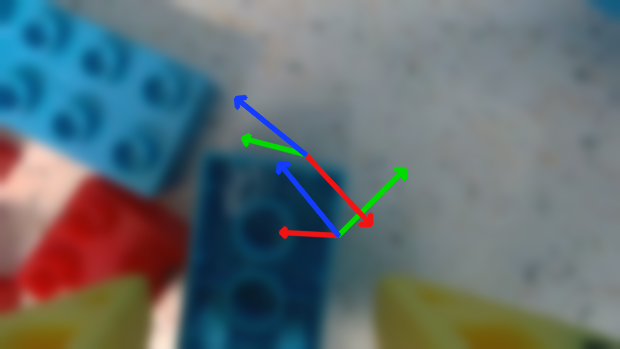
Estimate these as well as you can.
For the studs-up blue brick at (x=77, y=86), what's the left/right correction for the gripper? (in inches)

1.7 inches to the left

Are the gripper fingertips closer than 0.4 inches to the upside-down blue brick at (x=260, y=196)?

no

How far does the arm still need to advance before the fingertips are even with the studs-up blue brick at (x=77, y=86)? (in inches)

1.2 inches

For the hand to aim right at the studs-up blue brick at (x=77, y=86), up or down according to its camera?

up

